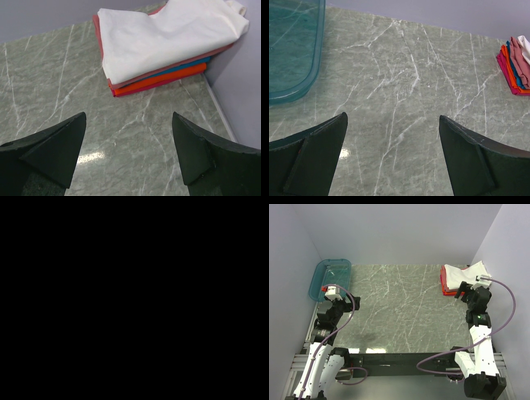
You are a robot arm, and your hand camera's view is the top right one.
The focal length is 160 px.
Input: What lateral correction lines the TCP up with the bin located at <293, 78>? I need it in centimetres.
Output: 25.2 left
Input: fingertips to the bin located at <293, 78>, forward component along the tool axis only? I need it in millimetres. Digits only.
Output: 198
